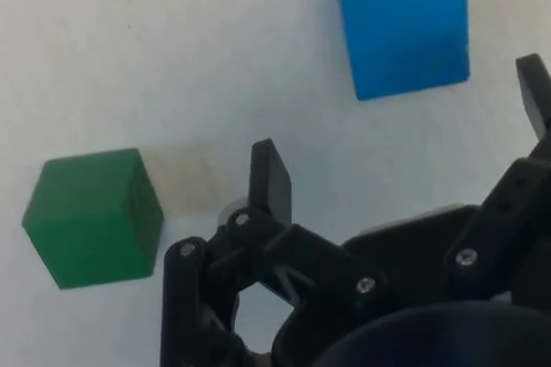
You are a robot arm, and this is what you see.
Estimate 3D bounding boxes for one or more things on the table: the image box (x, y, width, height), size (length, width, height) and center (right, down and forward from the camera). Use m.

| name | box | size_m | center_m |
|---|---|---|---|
| green cube | [22, 149, 142, 140] | [0.052, 0.048, 0.050] | [-0.091, 0.016, 0.376] |

